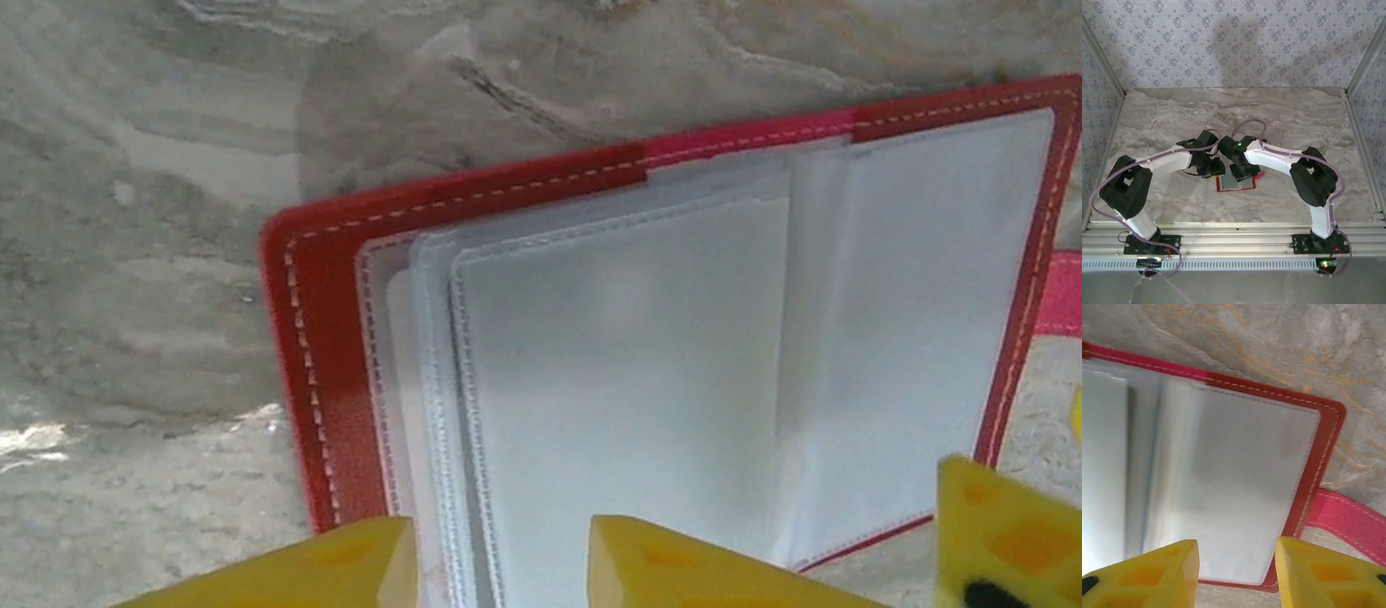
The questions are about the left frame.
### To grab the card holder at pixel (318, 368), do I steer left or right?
Left

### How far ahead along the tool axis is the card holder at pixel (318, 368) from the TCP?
1.8 centimetres

